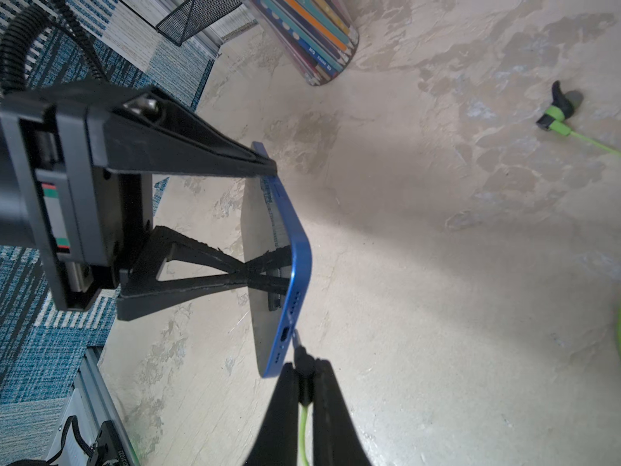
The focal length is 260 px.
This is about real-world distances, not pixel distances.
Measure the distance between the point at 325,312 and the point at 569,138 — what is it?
223 mm

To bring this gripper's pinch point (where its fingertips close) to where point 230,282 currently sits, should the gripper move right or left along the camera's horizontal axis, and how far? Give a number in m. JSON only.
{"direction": "left", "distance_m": 0.053}

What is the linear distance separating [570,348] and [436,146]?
6.36 inches

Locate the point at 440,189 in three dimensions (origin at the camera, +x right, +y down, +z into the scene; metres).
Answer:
(0.110, -0.034, 0.224)

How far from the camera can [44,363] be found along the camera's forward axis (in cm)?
53.2

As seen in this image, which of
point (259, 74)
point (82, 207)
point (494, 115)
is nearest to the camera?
point (82, 207)

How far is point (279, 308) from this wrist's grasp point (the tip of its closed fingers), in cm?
2.7

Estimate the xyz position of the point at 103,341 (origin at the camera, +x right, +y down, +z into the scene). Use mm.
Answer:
(-484, 235, 600)

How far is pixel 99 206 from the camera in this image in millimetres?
114

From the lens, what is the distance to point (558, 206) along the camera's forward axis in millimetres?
176

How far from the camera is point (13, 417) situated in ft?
1.67

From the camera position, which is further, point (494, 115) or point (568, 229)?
point (494, 115)

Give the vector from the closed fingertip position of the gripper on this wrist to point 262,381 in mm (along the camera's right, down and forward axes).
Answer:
(-49, 95, 179)

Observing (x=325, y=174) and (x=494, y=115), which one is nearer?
(x=494, y=115)

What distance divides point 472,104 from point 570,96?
61 millimetres

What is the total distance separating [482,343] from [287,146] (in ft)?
0.97

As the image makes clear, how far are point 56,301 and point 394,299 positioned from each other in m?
0.22

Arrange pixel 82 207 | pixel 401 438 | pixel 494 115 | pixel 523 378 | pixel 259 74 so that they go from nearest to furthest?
pixel 82 207 < pixel 523 378 < pixel 401 438 < pixel 494 115 < pixel 259 74

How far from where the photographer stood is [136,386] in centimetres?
41.7

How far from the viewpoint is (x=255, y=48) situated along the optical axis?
1.658 feet

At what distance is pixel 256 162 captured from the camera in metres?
0.15

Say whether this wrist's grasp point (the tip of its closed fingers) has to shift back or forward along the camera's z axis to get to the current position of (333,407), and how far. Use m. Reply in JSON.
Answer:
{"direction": "back", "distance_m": 0.023}

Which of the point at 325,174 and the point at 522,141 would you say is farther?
the point at 325,174

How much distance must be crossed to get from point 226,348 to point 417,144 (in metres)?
0.30

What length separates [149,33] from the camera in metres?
0.57

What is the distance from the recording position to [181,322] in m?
0.39

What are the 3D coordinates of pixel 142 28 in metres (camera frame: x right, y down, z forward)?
(-0.364, -0.413, 0.555)
